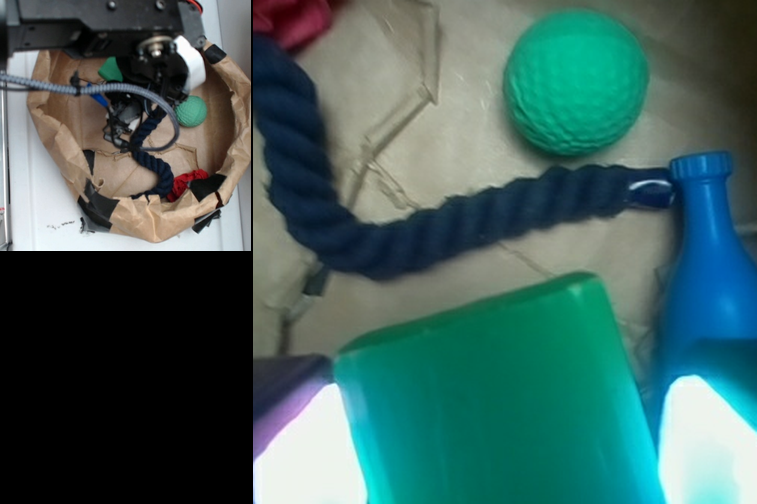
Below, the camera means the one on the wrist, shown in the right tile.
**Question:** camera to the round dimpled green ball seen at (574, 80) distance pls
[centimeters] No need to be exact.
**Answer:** about 13 cm

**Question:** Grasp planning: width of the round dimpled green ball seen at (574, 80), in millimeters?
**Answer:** about 40 mm

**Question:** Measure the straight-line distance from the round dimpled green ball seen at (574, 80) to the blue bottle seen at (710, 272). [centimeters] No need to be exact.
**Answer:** about 7 cm

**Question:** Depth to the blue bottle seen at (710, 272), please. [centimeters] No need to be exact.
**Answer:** about 14 cm

